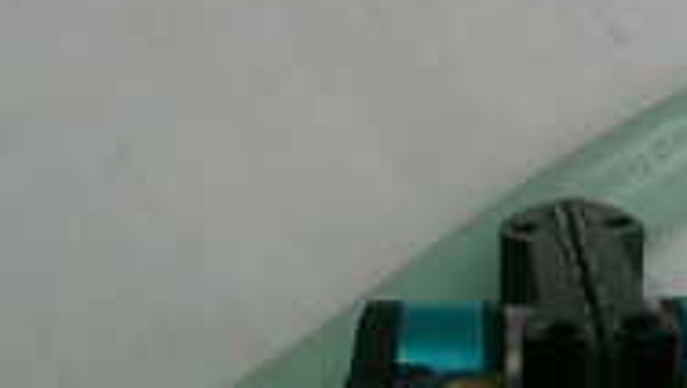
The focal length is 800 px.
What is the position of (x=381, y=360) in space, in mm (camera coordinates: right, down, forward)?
(4, 16, 75)

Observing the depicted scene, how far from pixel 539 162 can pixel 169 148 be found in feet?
0.188

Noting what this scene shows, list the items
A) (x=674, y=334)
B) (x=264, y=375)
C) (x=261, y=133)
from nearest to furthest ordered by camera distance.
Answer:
(x=674, y=334) < (x=264, y=375) < (x=261, y=133)

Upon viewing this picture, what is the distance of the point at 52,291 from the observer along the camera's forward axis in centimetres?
12.1

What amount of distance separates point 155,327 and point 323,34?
55 millimetres

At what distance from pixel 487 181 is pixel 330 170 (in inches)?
0.95

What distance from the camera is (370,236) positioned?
11.7cm

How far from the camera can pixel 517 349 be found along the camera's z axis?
2.87 inches

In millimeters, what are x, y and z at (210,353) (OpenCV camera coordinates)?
(-18, 22, 112)

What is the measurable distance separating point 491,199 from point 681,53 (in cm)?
4.2

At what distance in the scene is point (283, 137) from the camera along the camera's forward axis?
128 millimetres

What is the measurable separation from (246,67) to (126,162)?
0.080ft

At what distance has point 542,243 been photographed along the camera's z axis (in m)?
0.085

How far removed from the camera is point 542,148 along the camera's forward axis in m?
0.120

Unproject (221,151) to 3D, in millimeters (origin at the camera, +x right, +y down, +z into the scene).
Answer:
(-18, -6, 129)

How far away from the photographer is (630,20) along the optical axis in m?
0.130

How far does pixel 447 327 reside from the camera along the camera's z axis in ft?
0.249

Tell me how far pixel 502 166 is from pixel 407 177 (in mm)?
14

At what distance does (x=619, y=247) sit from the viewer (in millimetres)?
82

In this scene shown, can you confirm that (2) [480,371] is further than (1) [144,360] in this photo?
No

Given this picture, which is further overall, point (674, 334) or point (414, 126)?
point (414, 126)

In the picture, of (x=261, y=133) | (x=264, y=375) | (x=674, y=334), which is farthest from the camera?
(x=261, y=133)

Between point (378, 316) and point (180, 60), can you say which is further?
point (180, 60)
